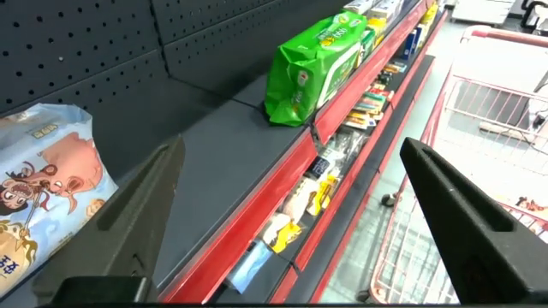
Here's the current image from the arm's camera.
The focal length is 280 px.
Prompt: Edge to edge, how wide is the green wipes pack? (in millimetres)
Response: 96

